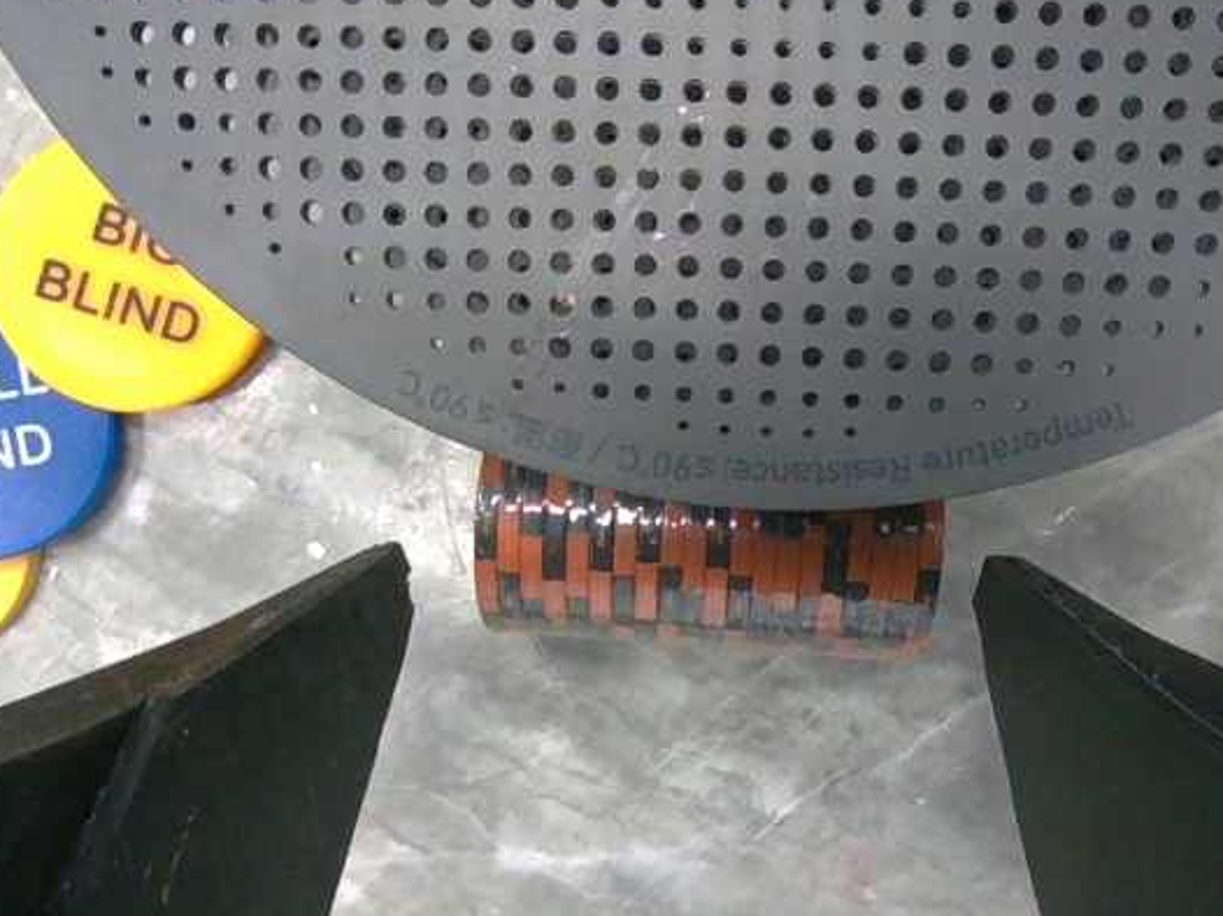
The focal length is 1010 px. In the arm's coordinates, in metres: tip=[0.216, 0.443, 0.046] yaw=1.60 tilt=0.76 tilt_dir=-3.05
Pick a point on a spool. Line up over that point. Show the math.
Spool: at (603, 561)
Spot straight below the gripper: (688, 572)
Offset right in the image ≈ -0.011 m
Offset up in the image ≈ 0.003 m
Image right, in the arm's axes = (cos(yaw), sin(yaw)) = (cos(1.60), sin(1.60)) = (-0.029, 1.000)
Image up, in the arm's axes = (-sin(yaw), cos(yaw)) = (-1.000, -0.029)
Move = offset right × image right + offset up × image up = -0.011 × (-0.029, 1.000) + 0.003 × (-1.000, -0.029) = (-0.003, -0.011) m
Target = tip + move = (0.216, 0.443) + (-0.003, -0.011) = (0.213, 0.432) m
Length of the move = √((-0.003)² + (-0.011)²) = 0.011 m
Lined up already (within 0.02 m)? 0.011 < 0.02, so yes
